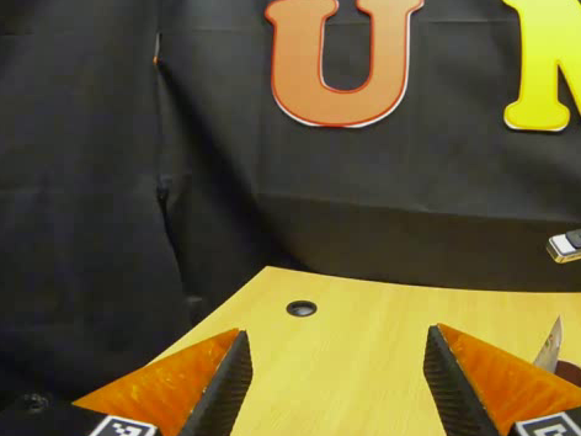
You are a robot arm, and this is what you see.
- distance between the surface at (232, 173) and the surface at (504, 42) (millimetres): 551
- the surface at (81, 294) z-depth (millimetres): 662
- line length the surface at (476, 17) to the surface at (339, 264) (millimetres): 550
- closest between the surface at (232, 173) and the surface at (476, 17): surface at (476, 17)
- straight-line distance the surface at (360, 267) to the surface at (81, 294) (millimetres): 530
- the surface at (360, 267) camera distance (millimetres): 714
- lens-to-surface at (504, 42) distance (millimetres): 491
